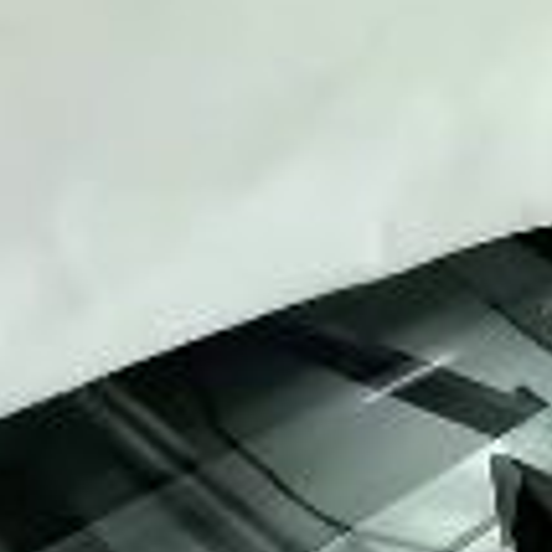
How far is the spot at pixel (466, 502) from where the picture was taken? Answer in a sentence.
The camera is 36.2 cm from the spot at pixel (466, 502).
What is the depth value of the spot at pixel (549, 322)? Answer in a sentence.
The depth is 35.8 cm.
what is distance between the spot at pixel (549, 384) and the spot at pixel (549, 399)
Tell me briefly.
0.6 cm
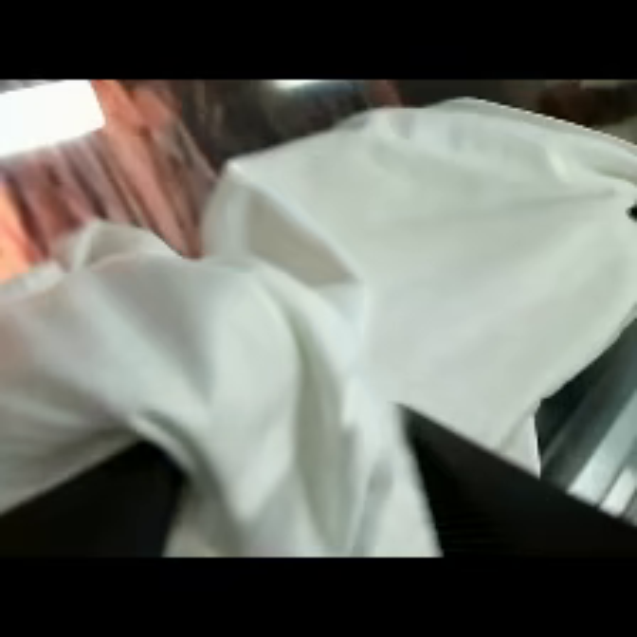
How far is the spot at pixel (564, 450) from where the picture was taken? Answer in a sentence.
The camera is 56.4 cm from the spot at pixel (564, 450).
What is the depth value of the spot at pixel (587, 98)? Answer in a sentence.
The depth is 59.4 cm.
what is distance between the spot at pixel (587, 98) and the spot at pixel (609, 427)
Tell me briefly.
29.0 cm
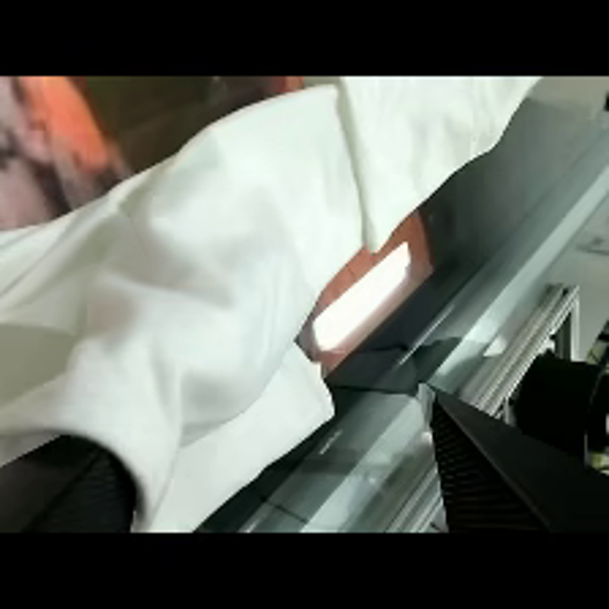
How far is the spot at pixel (607, 305) from where the picture was taken? Answer in a sentence.
The camera is 100.2 cm from the spot at pixel (607, 305).
What is the depth value of the spot at pixel (85, 178)? Answer in a sentence.
The depth is 27.4 cm.
what is distance between the spot at pixel (85, 178) and the spot at pixel (319, 449)
Tell me briefly.
26.9 cm
